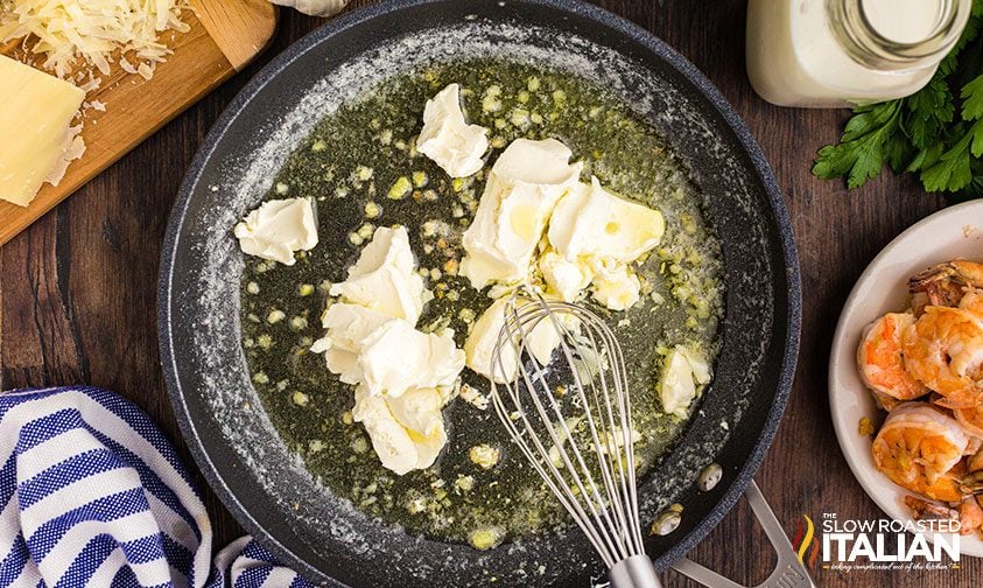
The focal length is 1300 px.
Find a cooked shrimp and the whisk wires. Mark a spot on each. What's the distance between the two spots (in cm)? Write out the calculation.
Cooked shrimp: pixel (921, 450), depth: about 60.1 cm
Whisk wires: pixel (584, 401), depth: about 58.5 cm
Gap in the image plane: about 15.9 cm
Depth gap = 60.1 - 58.5 = 1.6 cm
Distance = sqrt(gap in the image plane^2 + depth gap^2) = sqrt(15.9^2 + 1.6^2) = 16.0 cm
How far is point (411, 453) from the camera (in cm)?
62.4
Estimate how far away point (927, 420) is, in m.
0.604
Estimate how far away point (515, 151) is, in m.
0.614
